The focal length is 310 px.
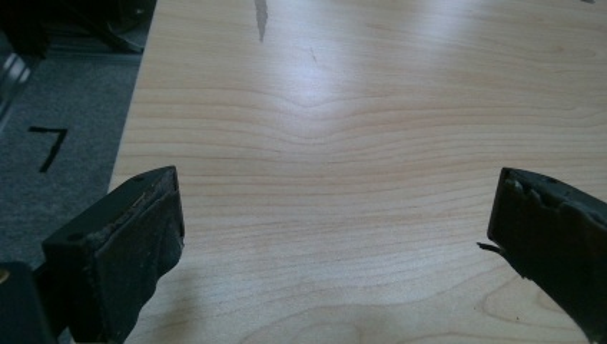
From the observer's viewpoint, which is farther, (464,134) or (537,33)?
(537,33)

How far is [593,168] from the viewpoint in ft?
0.64

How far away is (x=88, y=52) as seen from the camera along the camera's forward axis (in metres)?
1.24

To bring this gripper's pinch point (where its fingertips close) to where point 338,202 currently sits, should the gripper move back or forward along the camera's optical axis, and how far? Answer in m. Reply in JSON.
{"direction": "forward", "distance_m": 0.031}

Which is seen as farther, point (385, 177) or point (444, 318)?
point (385, 177)

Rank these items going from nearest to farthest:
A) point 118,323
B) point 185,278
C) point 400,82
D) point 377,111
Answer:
point 118,323, point 185,278, point 377,111, point 400,82

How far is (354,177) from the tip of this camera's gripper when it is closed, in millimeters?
45

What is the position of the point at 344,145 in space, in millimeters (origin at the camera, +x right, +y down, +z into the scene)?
(22, -14, 166)

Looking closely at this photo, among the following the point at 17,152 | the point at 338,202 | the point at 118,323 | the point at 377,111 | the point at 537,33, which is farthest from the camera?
the point at 17,152

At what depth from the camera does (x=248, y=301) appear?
109 millimetres

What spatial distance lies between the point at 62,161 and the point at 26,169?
0.09 m

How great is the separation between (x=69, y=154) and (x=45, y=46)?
1.882ft

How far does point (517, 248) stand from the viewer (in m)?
0.08

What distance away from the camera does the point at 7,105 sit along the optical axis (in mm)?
1007

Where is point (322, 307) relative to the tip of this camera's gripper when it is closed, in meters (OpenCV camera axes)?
(-0.003, 0.047, 0.001)

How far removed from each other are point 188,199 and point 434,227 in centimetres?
11.1

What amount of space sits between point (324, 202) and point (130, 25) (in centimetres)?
155.3

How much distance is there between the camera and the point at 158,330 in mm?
99

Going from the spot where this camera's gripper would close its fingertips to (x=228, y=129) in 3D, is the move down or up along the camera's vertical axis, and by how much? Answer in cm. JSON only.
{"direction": "up", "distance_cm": 2.3}

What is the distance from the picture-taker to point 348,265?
125 mm

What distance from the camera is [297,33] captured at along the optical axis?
227 mm

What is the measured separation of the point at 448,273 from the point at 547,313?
0.142 ft

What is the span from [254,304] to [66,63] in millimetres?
1457

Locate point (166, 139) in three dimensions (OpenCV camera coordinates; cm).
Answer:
(-6.4, -1.5, 14.5)

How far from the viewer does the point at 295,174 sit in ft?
0.48

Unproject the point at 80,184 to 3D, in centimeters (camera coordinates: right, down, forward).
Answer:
(-63.9, 3.4, 88.3)

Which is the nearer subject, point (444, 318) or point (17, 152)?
point (444, 318)
